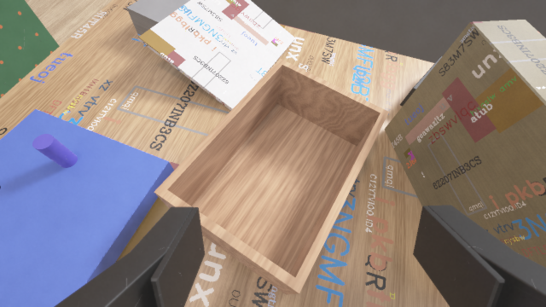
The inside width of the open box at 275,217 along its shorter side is 8.7 cm.
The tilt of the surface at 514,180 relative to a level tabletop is 90°.
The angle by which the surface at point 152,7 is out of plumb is 90°.
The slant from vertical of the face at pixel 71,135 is 90°.
